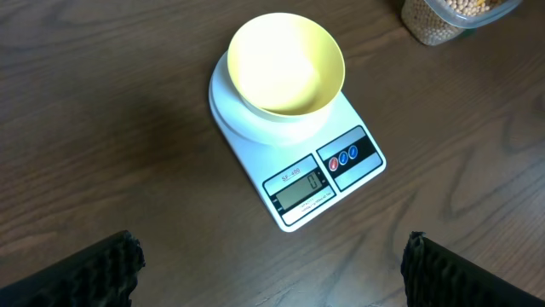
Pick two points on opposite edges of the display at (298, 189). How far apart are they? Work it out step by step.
True size ≈ 5.0 cm
Edge pixels: (280, 202), (317, 178)
Apparent size = √((317 - 280)² + (202 - 178)²) = 44 px
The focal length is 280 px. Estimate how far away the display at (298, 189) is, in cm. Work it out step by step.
Distance = focal length · true size / apparent size = 280 · 5.0 / 44 = 31.8 cm
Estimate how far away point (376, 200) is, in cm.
33.3
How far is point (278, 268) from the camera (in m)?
0.297
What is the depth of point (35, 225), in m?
0.279
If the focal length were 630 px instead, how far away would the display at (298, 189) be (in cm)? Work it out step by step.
Distance = focal length · true size / apparent size = 630 · 5.0 / 44 = 71.6 cm
